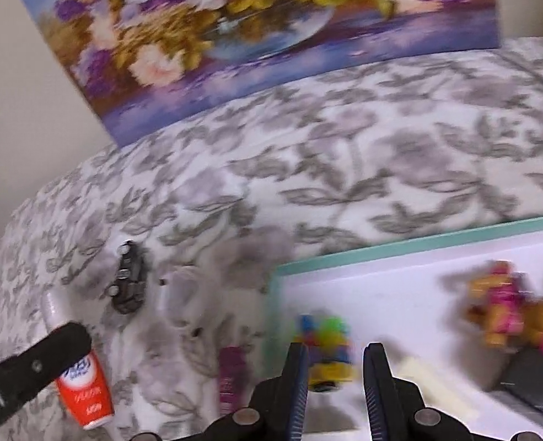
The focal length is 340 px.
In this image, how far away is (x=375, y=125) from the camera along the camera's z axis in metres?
0.31

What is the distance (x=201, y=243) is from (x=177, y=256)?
0.097 feet

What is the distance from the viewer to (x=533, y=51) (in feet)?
0.96

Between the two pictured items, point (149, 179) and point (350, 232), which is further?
point (149, 179)

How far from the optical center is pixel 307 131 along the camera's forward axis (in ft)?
1.13

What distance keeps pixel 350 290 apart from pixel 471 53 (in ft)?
1.09

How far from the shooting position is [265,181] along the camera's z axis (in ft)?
1.07

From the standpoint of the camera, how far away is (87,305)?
356 millimetres

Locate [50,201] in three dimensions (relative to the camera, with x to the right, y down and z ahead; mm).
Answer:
(-459, -53, 591)

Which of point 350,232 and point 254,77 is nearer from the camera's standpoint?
point 350,232

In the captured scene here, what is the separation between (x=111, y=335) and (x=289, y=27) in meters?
0.40

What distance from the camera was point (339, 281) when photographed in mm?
236

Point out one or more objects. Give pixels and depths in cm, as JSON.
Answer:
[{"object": "crowded tray", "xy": [436, 256], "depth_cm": 20.6}]

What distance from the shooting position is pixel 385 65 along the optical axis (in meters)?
0.36

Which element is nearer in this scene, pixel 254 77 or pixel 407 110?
pixel 407 110

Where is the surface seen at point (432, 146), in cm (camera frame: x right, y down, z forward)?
(13.8, -6.9, 27.0)

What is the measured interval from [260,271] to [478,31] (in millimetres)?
374

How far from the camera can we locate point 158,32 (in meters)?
0.38
